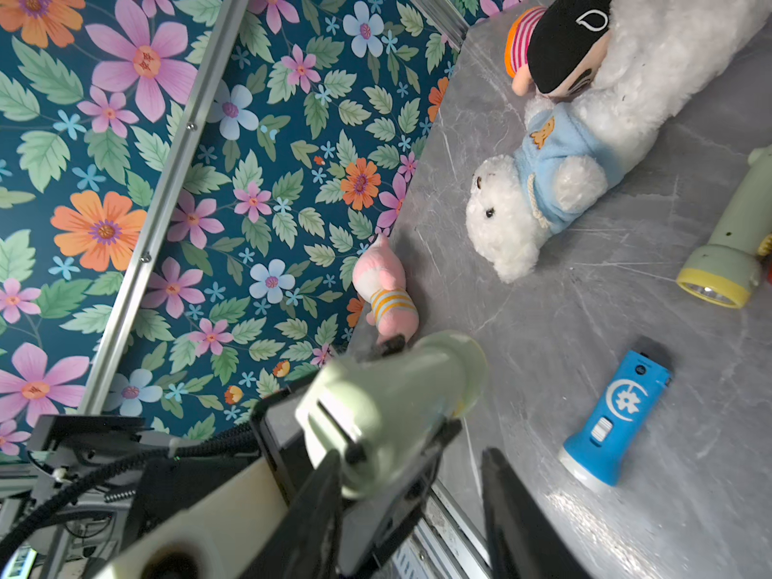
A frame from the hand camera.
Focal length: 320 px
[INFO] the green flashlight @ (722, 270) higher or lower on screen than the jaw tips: higher
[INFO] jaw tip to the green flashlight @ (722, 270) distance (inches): 11
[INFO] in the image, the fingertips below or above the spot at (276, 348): below
